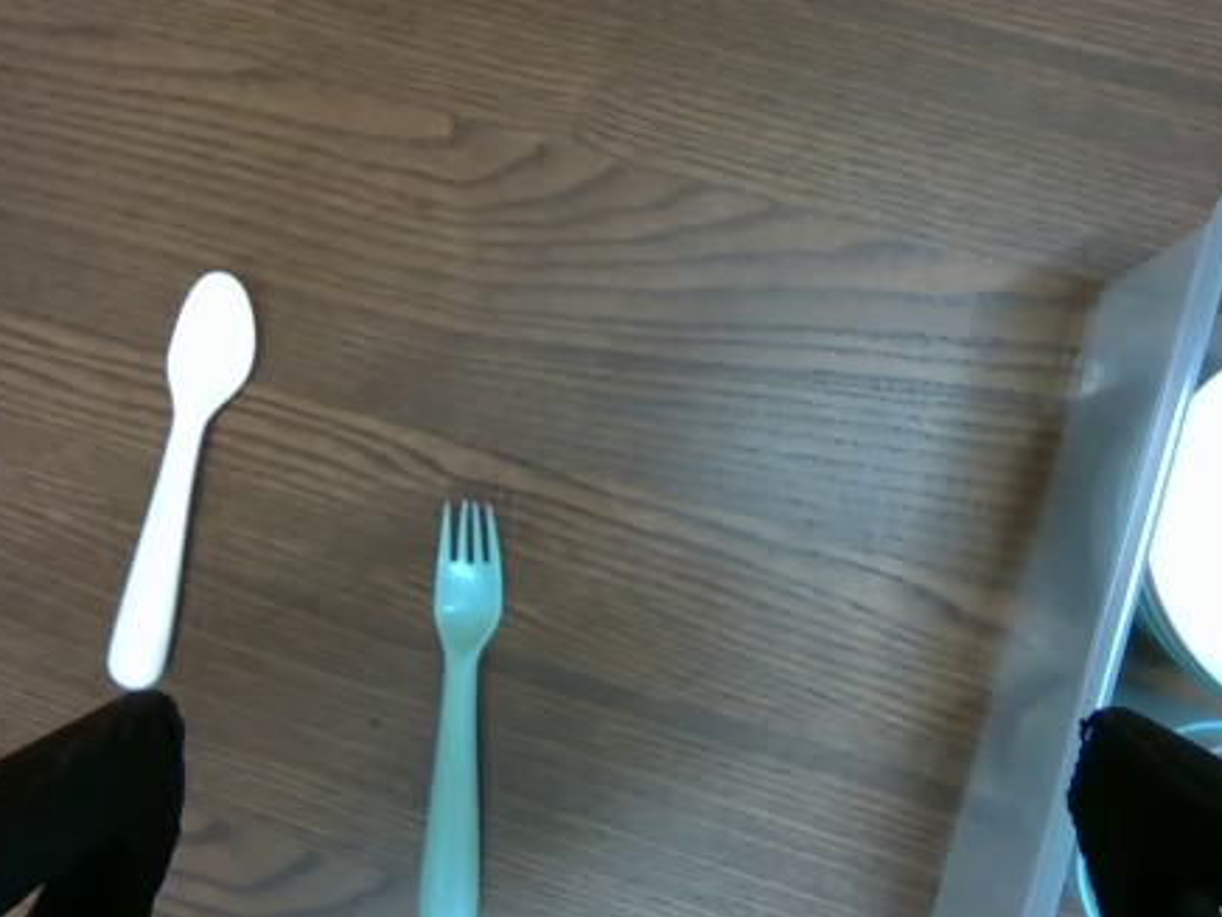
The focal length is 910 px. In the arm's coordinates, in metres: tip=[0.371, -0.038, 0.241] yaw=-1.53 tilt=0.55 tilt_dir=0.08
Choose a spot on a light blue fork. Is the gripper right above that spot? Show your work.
Light blue fork: pixel (469, 570)
Going straight down, the gripper lands at: (645, 571)
Error right in the picture ≈ -0.065 m
Error up in the picture ≈ 0.000 m
Picture right, in the arm's axes = (cos(yaw), sin(yaw)) = (cos(-1.53), sin(-1.53)) = (0.041, -0.999)
Picture up, in the arm's axes = (-sin(yaw), cos(yaw)) = (0.999, 0.041)
Move = error right × picture right + error up × picture up = -0.065 × (0.041, -0.999) + 0.000 × (0.999, 0.041) = (-0.003, 0.065) m
New position = tip + move = (0.371, -0.038) + (-0.003, 0.065) = (0.368, 0.027) m
Distance to move = √((-0.003)² + 0.065²) = 0.065 m
Lined up (within 0.02 m)? 0.065 ≥ 0.02, so no
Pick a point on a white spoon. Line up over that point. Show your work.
White spoon: pixel (214, 332)
Going straight down, the gripper lands at: (645, 571)
Error right in the picture ≈ -0.166 m
Error up in the picture ≈ 0.088 m
Picture right, in the arm's axes = (cos(yaw), sin(yaw)) = (cos(-1.53), sin(-1.53)) = (0.041, -0.999)
Picture up, in the arm's axes = (-sin(yaw), cos(yaw)) = (0.999, 0.041)
Move = error right × picture right + error up × picture up = -0.166 × (0.041, -0.999) + 0.088 × (0.999, 0.041) = (0.081, 0.169) m
New position = tip + move = (0.371, -0.038) + (0.081, 0.169) = (0.452, 0.131) m
Distance to move = √(0.081² + 0.169²) = 0.187 m
Lined up before the move (within 0.02 m)? 0.187 ≥ 0.02, so no
